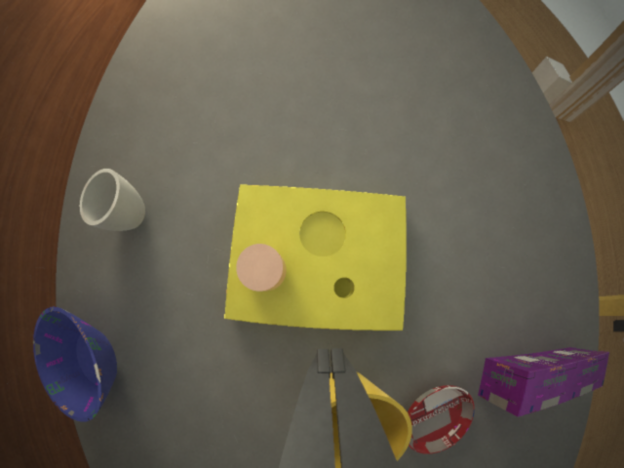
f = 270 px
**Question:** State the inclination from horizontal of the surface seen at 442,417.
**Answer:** 0 degrees

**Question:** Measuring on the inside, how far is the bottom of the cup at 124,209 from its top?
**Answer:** 6.3 cm

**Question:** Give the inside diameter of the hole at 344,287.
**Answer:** 1.9 cm

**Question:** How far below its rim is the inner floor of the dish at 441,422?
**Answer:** 1.6 cm

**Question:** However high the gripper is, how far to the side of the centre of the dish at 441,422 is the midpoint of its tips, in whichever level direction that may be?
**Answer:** 16.6 cm

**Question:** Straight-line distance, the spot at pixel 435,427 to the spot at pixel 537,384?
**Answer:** 12.0 cm

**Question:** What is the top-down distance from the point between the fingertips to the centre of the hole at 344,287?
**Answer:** 4.3 cm

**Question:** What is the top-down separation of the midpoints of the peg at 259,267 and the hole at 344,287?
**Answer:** 7.2 cm

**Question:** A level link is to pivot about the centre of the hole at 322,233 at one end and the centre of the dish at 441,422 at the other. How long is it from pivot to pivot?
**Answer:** 23.4 cm

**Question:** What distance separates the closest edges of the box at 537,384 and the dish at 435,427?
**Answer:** 1.7 cm

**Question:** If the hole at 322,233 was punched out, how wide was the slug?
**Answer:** 4.2 cm

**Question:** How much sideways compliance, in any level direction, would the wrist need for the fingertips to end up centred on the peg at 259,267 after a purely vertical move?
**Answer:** 7.4 cm

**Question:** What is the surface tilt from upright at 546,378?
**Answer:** 90 degrees

